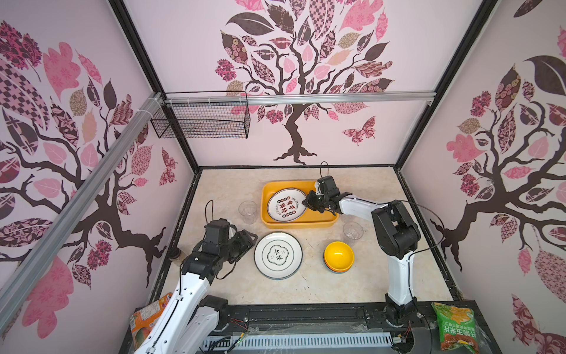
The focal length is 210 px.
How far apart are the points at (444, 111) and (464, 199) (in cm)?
40.3
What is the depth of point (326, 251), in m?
0.851
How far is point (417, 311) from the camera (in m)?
0.766
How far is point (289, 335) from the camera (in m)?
0.729
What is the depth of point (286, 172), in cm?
121.9
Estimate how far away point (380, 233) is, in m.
0.570
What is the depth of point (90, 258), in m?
0.614
